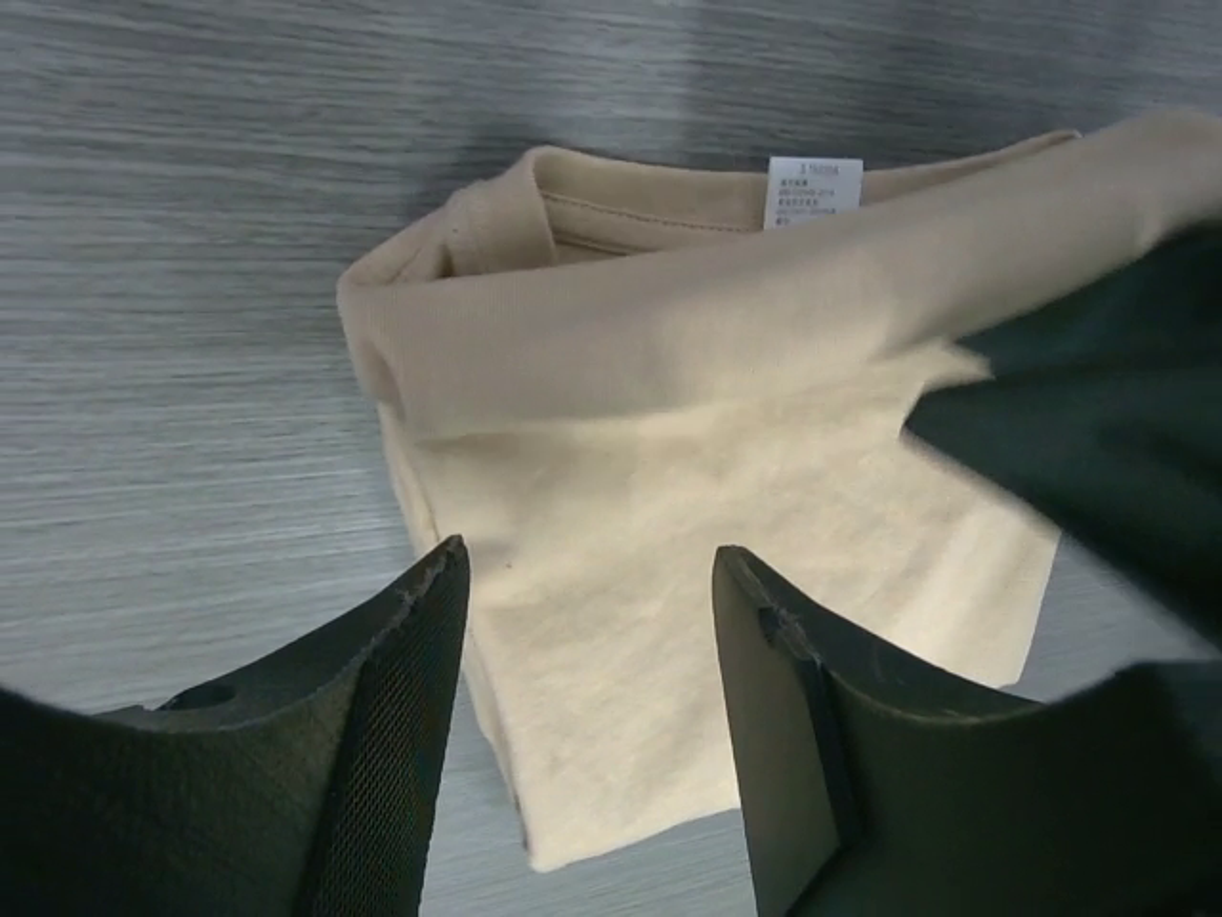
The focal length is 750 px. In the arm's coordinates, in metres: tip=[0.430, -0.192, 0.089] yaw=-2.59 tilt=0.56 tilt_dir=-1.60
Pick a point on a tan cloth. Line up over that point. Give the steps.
Tan cloth: pixel (604, 415)
Spot straight below the gripper: (543, 474)
Offset right in the image: about 0.007 m
Offset up in the image: about 0.024 m
Image right, in the arm's axes = (cos(yaw), sin(yaw)) = (cos(-2.59), sin(-2.59)) = (-0.852, -0.524)
Image up, in the arm's axes = (-sin(yaw), cos(yaw)) = (0.524, -0.852)
Move = offset right * image right + offset up * image up = 0.007 * (-0.852, -0.524) + 0.024 * (0.524, -0.852) = (0.007, -0.024) m
Target = tip + move = (0.430, -0.192) + (0.007, -0.024) = (0.437, -0.216) m
Length of the move = sqrt(0.007^2 + (-0.024)^2) = 0.025 m
Lined up before the move (within 0.02 m)? 0.025 >= 0.02, so no
